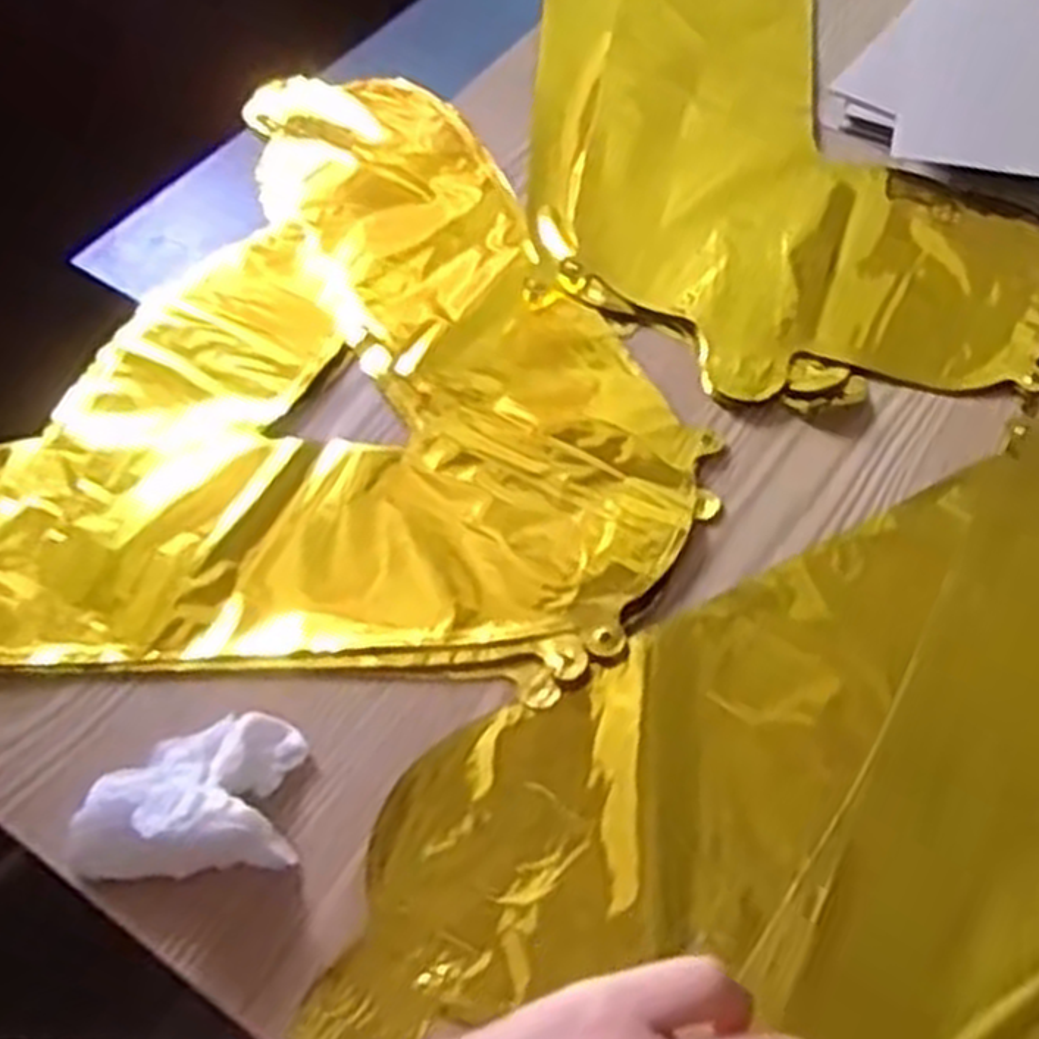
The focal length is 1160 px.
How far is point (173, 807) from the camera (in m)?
0.387
